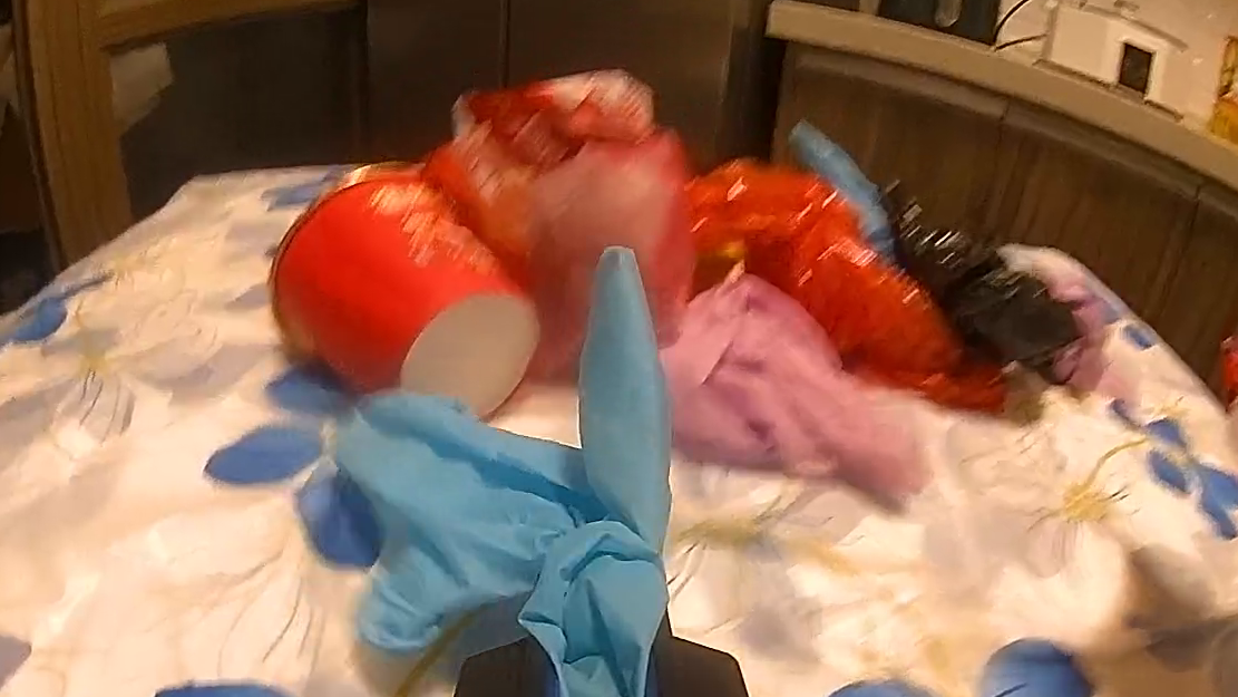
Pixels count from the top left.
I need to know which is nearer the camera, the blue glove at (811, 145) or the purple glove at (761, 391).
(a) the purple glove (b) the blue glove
a
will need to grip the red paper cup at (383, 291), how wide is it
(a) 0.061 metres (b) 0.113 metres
a
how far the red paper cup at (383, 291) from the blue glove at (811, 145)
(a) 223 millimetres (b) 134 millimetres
a
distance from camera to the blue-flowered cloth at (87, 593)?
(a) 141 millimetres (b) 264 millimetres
a
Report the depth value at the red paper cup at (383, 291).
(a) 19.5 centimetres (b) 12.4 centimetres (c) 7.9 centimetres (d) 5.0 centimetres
a
